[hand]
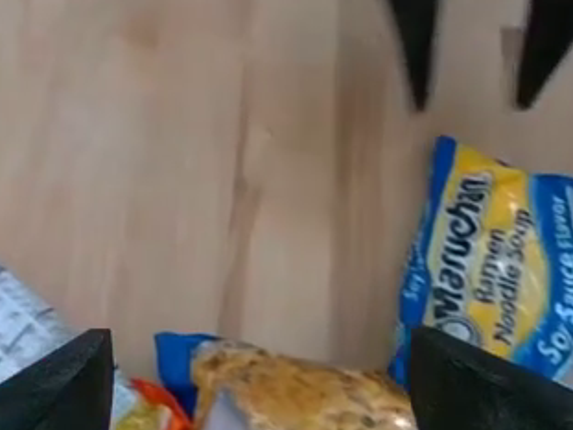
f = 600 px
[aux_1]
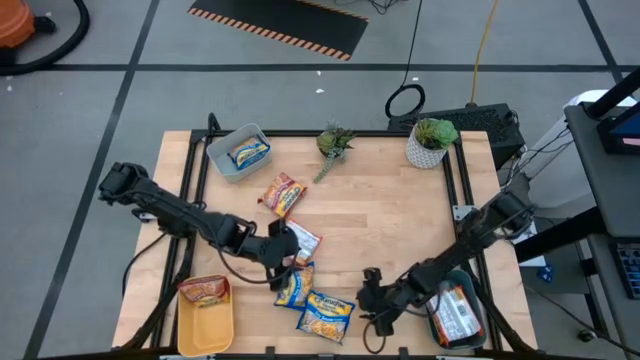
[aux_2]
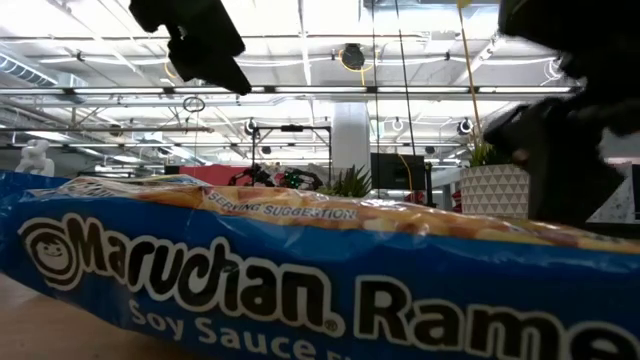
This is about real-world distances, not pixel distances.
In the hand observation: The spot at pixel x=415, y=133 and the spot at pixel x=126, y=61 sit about 0.148 m from each other.
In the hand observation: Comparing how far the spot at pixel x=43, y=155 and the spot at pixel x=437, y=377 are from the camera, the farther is the spot at pixel x=43, y=155.
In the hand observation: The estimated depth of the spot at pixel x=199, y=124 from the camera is 0.285 m.
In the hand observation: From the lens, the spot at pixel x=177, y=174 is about 0.272 m away.
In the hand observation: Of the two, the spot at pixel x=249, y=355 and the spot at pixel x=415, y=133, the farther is the spot at pixel x=415, y=133.
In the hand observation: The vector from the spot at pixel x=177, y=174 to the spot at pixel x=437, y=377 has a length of 0.196 m.
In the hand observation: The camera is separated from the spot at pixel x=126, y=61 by 0.291 m.
